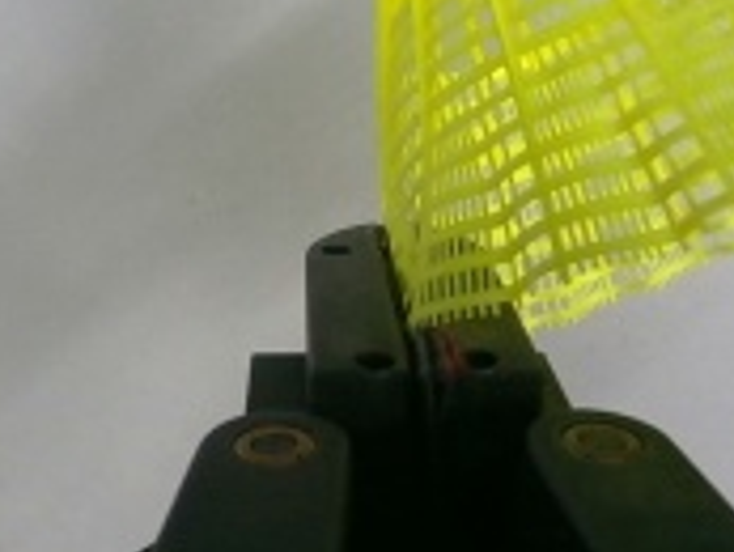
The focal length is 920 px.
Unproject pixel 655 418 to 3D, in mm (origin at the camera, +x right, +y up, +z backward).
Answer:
(60, -30, -192)

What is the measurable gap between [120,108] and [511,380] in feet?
0.325

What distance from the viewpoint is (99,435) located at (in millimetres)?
165

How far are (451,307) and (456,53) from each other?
1.03 inches

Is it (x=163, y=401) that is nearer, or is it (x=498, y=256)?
(x=498, y=256)

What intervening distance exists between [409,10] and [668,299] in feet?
0.360

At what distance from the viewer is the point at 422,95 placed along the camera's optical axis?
0.099 meters

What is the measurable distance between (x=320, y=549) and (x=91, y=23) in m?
0.118

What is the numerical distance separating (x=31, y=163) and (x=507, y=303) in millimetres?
94

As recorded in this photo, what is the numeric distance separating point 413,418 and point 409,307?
0.017m

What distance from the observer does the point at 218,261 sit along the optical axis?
166 mm

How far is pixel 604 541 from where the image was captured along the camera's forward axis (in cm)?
6.7

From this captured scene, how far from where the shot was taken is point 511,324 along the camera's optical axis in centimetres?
9.6

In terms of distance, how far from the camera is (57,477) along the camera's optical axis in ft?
0.537

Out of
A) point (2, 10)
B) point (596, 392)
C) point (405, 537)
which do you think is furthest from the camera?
point (596, 392)

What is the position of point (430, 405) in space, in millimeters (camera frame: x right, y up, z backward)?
(6, -13, -89)

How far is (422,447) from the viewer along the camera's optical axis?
0.292ft

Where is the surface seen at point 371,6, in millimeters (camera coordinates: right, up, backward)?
(1, 47, -168)

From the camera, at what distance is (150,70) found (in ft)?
0.525

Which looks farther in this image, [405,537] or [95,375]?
[95,375]

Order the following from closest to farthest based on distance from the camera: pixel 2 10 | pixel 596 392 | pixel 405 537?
1. pixel 405 537
2. pixel 2 10
3. pixel 596 392

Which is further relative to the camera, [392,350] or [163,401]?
[163,401]

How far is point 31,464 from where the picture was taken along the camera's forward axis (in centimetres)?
16.2
